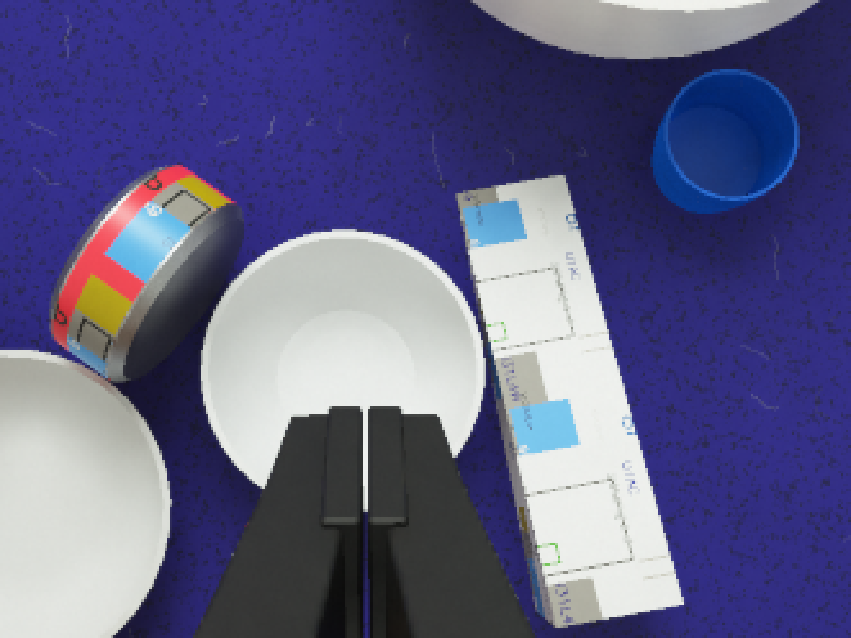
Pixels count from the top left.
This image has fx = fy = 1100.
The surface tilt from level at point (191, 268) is 89 degrees.
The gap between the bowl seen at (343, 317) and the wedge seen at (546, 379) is 0.011 m.
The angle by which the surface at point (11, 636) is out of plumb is 47 degrees.
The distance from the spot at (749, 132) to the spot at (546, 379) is 0.145 m.
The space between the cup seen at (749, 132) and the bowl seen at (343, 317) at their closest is 0.100 m.
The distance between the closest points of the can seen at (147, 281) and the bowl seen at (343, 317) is 0.010 m.
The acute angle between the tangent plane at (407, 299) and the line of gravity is 38 degrees.
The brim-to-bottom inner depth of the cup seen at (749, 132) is 0.032 m.
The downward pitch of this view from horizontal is 81 degrees.
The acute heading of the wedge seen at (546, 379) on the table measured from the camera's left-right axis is 79 degrees.
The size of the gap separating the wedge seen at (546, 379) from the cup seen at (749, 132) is 0.037 m.
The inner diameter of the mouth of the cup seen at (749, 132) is 0.051 m.
